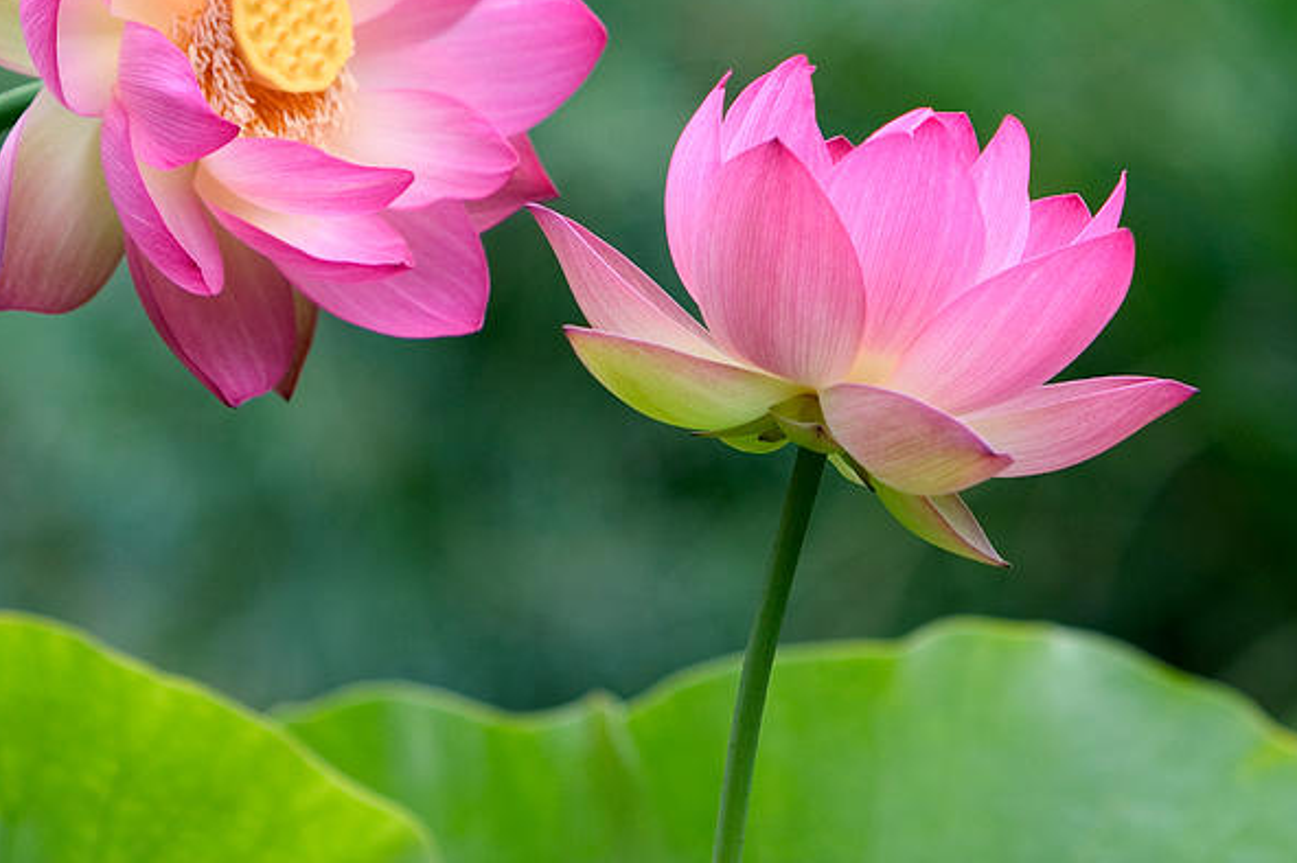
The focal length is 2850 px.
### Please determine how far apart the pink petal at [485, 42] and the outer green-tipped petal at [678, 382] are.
About 5 inches

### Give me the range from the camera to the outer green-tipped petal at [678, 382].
About 27 inches

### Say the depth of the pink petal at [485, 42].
About 31 inches

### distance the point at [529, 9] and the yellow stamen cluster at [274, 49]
About 3 inches

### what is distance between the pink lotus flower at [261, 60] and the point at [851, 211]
About 7 inches

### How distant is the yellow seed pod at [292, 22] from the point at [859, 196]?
About 7 inches

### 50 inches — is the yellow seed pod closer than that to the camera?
Yes

